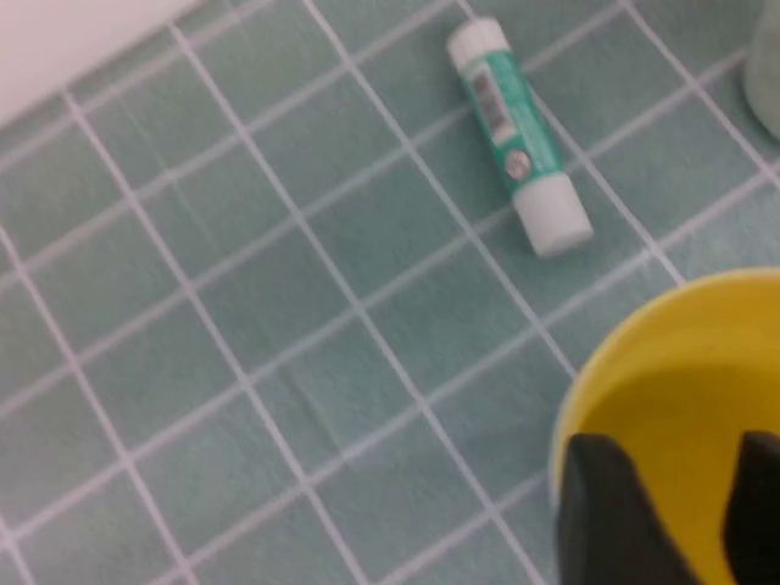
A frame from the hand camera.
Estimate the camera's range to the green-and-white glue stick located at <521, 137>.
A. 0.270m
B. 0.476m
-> A
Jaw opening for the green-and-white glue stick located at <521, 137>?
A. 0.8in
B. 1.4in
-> A
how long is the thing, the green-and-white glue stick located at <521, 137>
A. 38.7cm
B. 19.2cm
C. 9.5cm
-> C
